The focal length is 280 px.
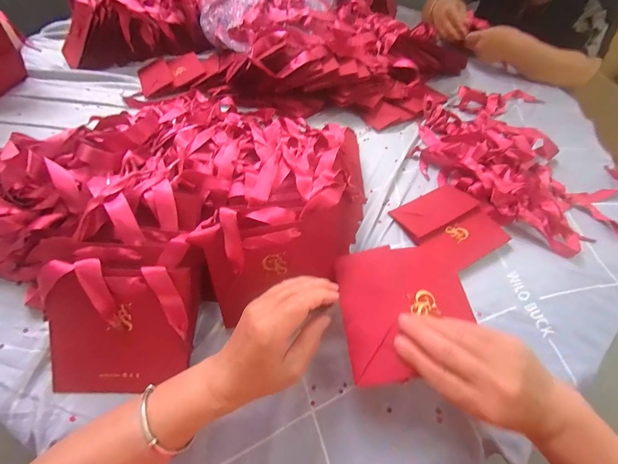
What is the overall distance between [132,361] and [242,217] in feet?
0.642

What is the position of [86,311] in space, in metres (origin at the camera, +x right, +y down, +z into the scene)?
(-0.228, 0.081, 0.296)

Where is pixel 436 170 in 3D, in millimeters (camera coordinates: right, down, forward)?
(248, -119, 540)

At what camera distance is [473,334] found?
0.790 feet

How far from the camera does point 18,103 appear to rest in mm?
610

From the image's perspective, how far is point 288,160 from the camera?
384 mm

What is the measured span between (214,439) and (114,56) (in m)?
0.868

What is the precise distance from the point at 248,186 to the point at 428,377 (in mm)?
268

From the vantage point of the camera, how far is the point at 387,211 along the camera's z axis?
47.5cm

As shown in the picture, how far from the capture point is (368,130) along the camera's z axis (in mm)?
606

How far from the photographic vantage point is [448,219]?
1.500 feet

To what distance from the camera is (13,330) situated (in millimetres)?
347

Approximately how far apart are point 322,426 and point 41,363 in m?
0.317

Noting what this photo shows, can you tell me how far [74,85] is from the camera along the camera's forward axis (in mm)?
658

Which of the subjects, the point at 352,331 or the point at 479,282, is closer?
the point at 352,331

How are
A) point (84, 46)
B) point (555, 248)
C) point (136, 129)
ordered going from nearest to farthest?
point (136, 129)
point (555, 248)
point (84, 46)

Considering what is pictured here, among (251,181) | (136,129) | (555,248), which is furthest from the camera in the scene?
(555,248)

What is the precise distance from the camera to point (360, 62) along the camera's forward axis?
600 millimetres

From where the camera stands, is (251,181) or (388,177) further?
(388,177)

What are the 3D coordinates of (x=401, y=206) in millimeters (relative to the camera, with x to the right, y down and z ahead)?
(161, -44, 483)

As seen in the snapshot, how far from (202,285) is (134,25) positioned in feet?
2.280

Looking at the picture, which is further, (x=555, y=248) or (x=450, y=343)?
(x=555, y=248)

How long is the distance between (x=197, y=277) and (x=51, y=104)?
0.579 meters
